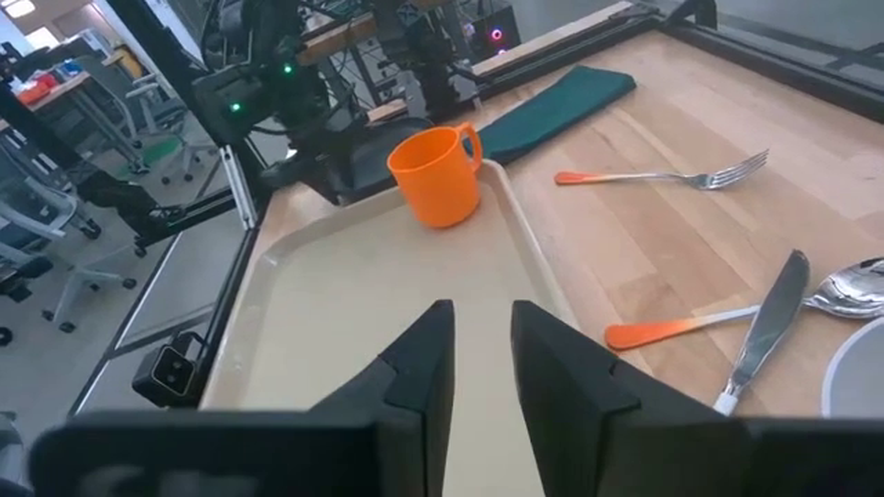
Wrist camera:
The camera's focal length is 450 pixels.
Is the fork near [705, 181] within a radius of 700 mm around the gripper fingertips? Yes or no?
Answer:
Yes
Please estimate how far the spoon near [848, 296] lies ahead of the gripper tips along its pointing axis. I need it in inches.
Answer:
About 6.3 in, forward only.
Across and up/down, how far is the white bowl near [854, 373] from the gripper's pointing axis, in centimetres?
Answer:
To line the gripper up with the white bowl near [854, 373] in its own frame, it should move 18.8 cm to the right and 7.6 cm down.
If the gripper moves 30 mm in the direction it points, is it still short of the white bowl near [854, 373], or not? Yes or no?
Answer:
Yes
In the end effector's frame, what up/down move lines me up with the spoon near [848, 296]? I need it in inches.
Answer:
In the gripper frame, the vertical correction needed to align with the spoon near [848, 296] is 3.0 in down.
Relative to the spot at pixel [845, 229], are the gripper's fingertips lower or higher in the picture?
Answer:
The gripper's fingertips are lower in the picture.
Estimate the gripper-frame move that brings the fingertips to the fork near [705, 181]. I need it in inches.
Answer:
Measured from the fingertips in the end effector's frame, the fork near [705, 181] lies 9.6 in to the right, 1.5 in down and 12.9 in forward.
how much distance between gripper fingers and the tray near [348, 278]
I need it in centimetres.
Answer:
Roughly 44.4 cm.
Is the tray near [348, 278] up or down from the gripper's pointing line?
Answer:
For pointing at the tray near [348, 278], the required vertical shift in gripper coordinates is down.
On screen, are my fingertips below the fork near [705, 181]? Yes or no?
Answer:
Yes.
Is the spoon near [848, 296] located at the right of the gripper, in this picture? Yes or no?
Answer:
Yes
